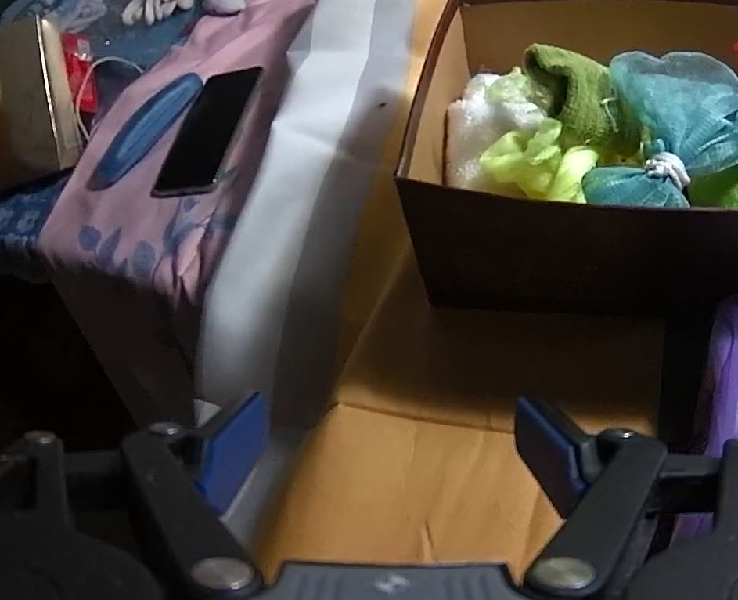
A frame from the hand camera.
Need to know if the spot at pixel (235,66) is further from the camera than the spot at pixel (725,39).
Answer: yes
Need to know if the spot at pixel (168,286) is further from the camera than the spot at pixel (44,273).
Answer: no
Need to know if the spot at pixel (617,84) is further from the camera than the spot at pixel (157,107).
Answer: no
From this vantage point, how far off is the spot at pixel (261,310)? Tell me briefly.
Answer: 0.409 m from the camera.
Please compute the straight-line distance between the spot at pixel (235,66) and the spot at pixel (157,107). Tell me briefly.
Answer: 0.105 m or so.
